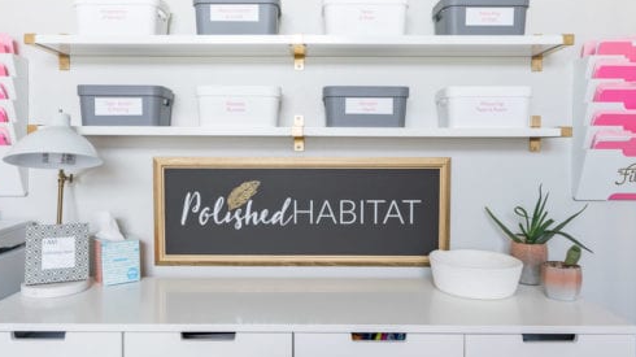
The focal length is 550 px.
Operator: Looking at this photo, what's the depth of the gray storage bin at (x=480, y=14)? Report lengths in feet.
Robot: 4.6
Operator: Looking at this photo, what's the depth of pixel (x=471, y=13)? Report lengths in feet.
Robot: 4.6
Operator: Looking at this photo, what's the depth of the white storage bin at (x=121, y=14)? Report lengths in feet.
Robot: 4.6
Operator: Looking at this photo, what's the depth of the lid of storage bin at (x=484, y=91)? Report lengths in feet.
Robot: 4.6
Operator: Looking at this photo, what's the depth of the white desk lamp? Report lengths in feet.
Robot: 4.6
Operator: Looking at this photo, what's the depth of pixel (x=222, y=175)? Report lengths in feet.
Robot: 5.1
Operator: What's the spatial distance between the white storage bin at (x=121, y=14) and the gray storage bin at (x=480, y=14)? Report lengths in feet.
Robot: 3.0
